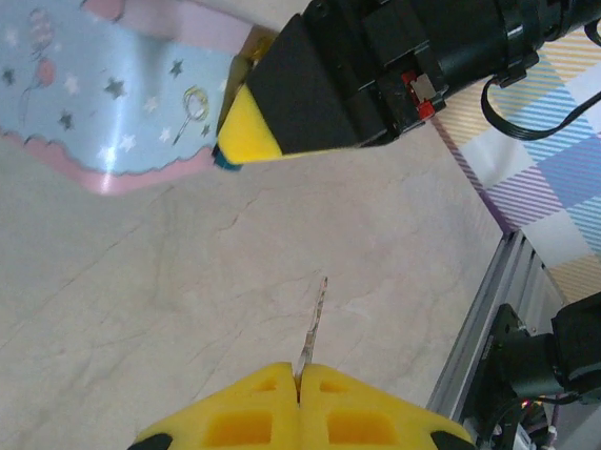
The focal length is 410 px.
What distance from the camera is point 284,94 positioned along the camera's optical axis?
178 mm

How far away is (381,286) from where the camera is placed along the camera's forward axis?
0.40 m

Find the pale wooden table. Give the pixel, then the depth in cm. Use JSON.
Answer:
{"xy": [123, 294], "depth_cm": 24.4}

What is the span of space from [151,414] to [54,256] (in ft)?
0.34

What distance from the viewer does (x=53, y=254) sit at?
0.23 m

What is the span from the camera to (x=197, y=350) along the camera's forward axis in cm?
25.9

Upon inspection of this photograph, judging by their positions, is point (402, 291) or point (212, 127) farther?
point (402, 291)

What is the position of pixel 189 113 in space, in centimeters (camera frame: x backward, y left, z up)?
(-17.7, 4.7, 4.8)

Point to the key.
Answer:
(312, 326)

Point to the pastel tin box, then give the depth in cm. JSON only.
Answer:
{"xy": [92, 95], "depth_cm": 14.6}

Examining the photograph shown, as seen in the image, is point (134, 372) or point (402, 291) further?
point (402, 291)

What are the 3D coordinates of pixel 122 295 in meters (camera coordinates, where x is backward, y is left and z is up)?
(-0.243, 0.106, -0.042)

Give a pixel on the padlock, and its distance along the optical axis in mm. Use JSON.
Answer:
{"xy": [223, 160], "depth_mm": 210}

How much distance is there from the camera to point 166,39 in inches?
5.81

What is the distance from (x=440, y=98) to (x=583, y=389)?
14.67 inches

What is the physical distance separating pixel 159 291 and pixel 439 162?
477 mm

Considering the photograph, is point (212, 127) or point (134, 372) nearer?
point (212, 127)

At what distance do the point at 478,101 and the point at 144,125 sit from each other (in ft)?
2.10

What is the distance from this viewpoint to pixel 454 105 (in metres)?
0.69

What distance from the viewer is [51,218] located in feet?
0.77

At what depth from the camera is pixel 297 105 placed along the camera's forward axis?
17.7cm
